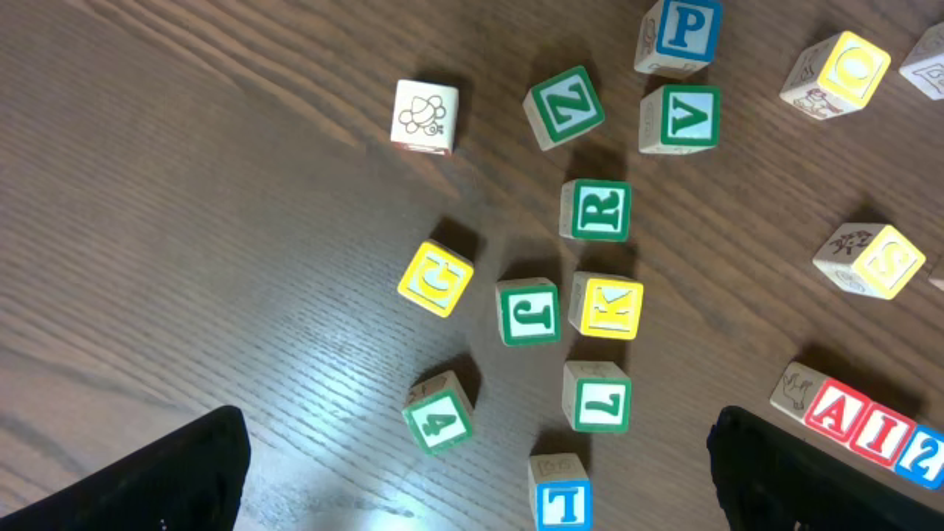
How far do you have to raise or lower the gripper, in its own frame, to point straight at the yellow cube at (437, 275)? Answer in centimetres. You'd move 4.0 cm down.
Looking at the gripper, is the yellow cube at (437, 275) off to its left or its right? Left!
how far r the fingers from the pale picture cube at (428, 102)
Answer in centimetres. Distance is 18.3 cm.
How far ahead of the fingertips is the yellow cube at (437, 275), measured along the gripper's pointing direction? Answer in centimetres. That'd be 14.8 cm.
